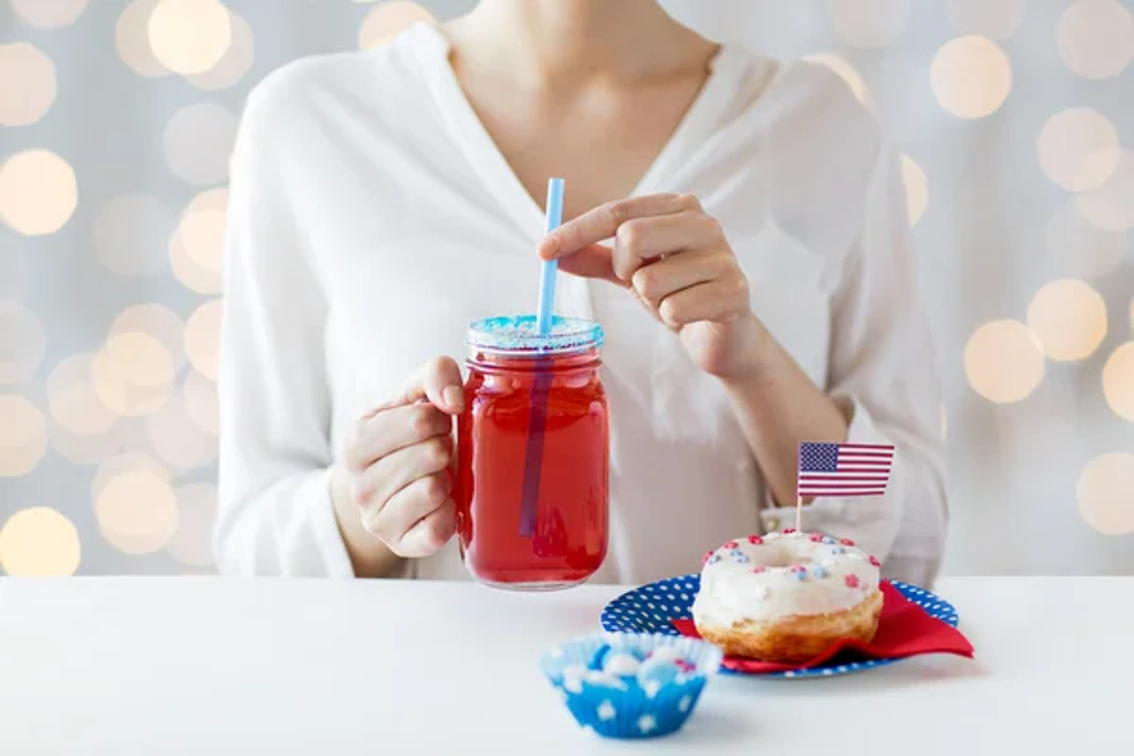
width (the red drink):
7 centimetres
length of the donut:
9 centimetres
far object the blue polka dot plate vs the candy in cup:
the blue polka dot plate
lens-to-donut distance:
97 centimetres
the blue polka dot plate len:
18 centimetres
